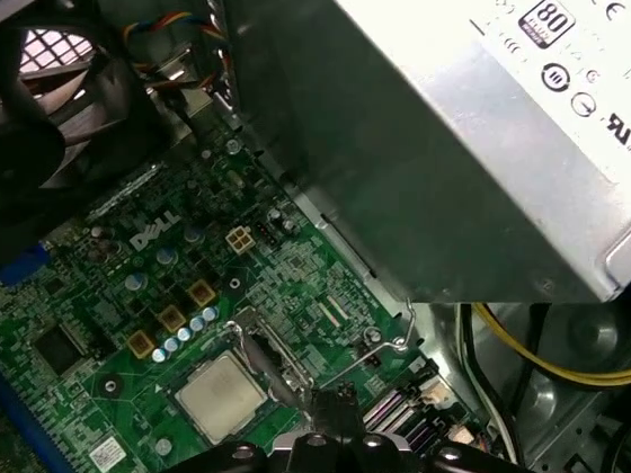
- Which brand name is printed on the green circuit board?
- DELL
- What's the z-distance of the spot at (482, 55) from the camera (millimeters)?
- Approximately 95 mm.
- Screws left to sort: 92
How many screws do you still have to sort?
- I still have 92 screws to sort.
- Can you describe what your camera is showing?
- I see the inside of a computer, with a green motherboard, an exposed processor, a black fan, a metal power supply and some cables, and my dark gripper at the bottom edge.
- Give the depth of the spot at (462, 427) relative to the camera. (Unit: millimeters)
- Approximately 204 mm.
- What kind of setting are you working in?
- Inside an open desktop computer case
